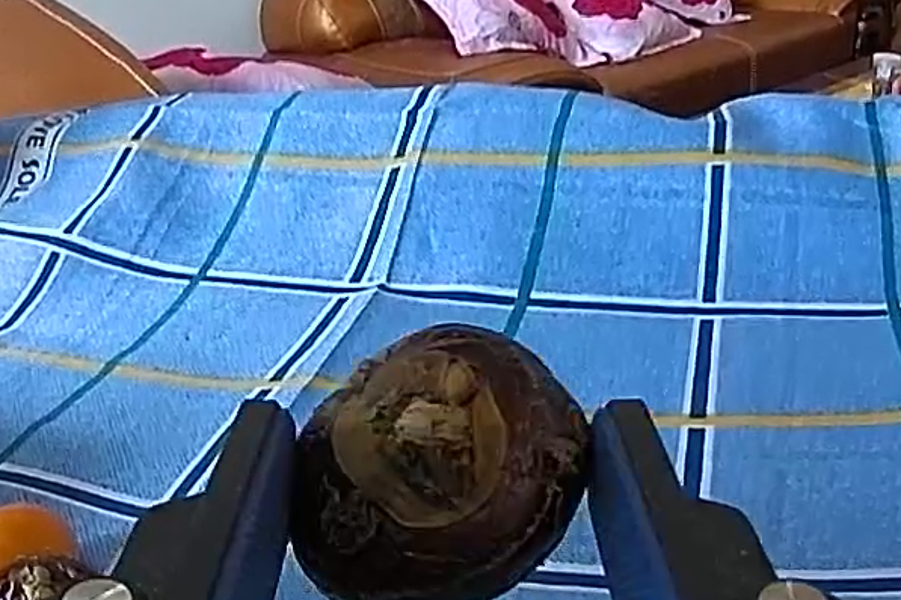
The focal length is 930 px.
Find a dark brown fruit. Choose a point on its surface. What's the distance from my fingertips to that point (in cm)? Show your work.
Where the fingertips would meet: at (442, 439), depth ≈ 12.9 cm
Dark brown fruit: at (444, 469), depth ≈ 10.8 cm
Forward = object depth - fingertip depth = 10.8 - 12.9 = -2.1 cm
Right of the fingertips ≈ 0.0 cm
Down from the fingertips ≈ -0.2 cm
Straight-line distance = √(forward² + right² + down²) = √((-2.1)² + 0.0² + (-0.2)²) = 2.1 cm
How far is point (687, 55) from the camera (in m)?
2.516
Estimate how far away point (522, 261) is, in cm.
40.0
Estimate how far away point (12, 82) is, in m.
1.192
